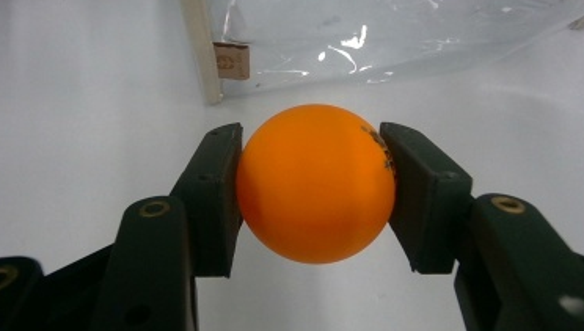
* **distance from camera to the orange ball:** 0.080 m
